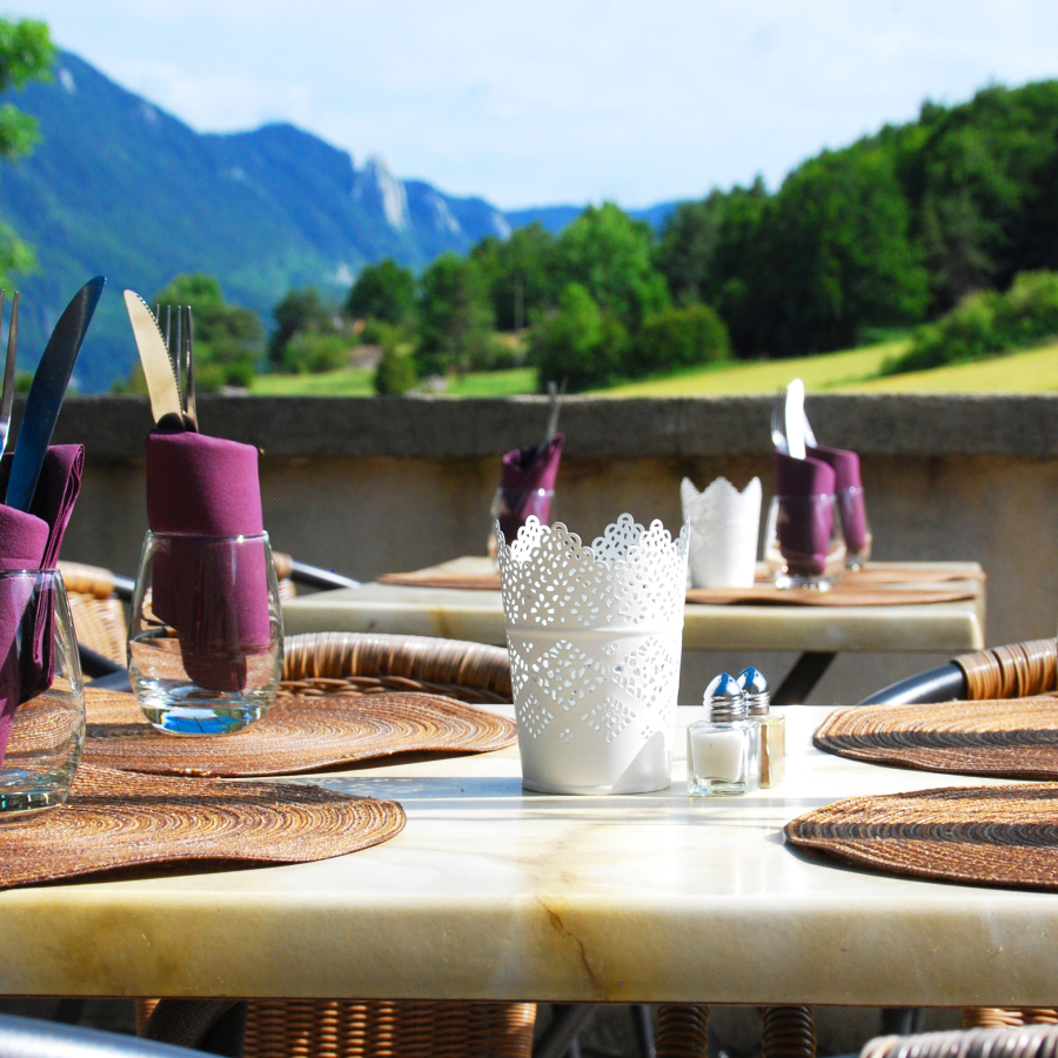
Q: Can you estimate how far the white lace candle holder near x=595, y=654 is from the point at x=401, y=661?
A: 0.52 m
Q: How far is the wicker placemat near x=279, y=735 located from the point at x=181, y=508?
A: 0.14 m
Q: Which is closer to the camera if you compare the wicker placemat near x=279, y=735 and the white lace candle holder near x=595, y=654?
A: The white lace candle holder
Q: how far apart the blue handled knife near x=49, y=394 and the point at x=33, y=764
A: 0.16 m
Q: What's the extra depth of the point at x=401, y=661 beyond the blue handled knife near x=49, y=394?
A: 0.57 m
